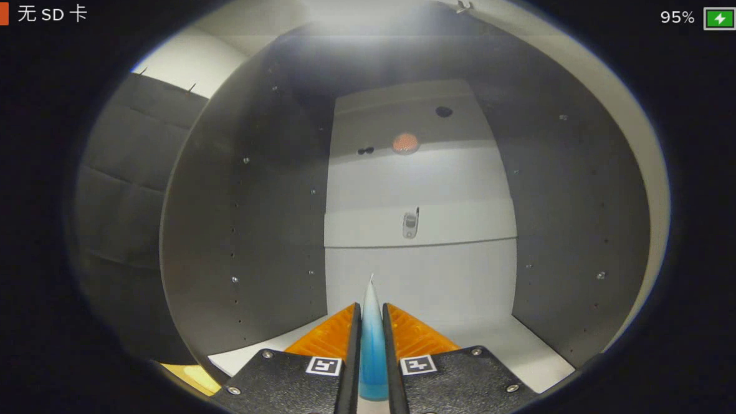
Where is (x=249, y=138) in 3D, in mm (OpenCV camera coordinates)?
(-171, -117, 245)

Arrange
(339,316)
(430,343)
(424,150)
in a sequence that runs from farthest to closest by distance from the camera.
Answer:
(424,150)
(339,316)
(430,343)

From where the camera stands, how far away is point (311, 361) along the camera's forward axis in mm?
59

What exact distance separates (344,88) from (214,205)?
478 mm

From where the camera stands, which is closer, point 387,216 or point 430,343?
point 430,343

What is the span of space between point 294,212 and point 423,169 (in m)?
0.251

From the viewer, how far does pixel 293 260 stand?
0.316m

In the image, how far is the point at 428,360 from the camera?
0.059 meters

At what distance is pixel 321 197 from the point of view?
0.422 meters

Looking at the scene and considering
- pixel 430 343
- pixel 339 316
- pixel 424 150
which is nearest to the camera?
pixel 430 343

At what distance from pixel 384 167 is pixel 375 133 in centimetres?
10.5

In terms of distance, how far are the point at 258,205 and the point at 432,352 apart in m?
0.281

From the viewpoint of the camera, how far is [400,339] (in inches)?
3.50

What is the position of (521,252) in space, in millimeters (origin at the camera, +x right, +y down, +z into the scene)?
(245, 80, 252)

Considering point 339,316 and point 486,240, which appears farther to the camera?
point 486,240

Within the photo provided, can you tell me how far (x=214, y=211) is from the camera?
192mm

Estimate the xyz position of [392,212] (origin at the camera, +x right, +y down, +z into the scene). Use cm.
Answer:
(4.4, 1.2, 37.3)

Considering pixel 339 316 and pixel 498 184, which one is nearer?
pixel 339 316

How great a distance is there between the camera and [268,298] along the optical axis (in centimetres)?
24.6

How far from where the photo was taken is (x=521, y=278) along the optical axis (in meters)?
0.239

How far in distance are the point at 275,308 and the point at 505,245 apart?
0.388 meters

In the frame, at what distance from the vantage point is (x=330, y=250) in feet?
1.316

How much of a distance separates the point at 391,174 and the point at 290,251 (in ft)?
0.812
